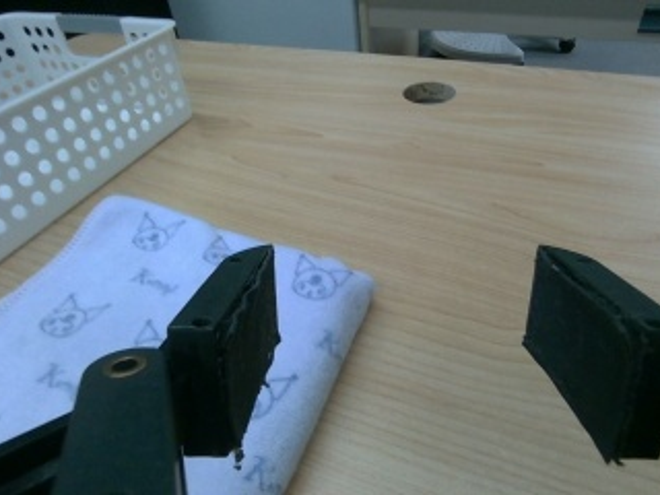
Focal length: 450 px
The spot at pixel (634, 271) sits 22.9 centimeters from the camera.
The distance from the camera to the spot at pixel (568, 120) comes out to 35.1 centimeters.
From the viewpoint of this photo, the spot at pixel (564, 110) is 36.5 centimeters away.
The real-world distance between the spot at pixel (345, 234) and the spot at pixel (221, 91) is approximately 27.1 centimeters.
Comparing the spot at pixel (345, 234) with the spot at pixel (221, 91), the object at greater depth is the spot at pixel (221, 91).
